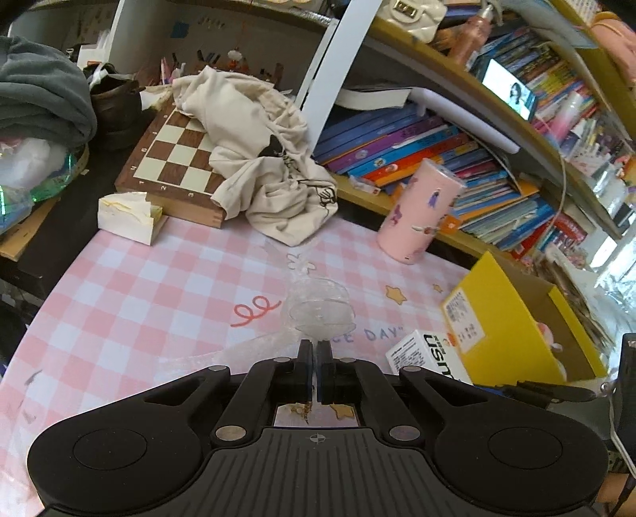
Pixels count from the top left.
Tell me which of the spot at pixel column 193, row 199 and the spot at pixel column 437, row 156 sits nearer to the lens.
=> The spot at pixel column 193, row 199
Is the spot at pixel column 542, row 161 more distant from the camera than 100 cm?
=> No
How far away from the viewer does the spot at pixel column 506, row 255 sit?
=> 66.8 cm
